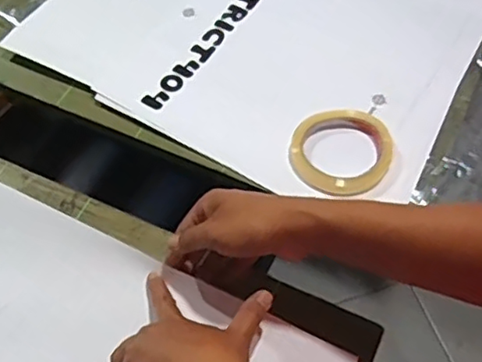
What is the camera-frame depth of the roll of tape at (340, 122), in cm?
61.5
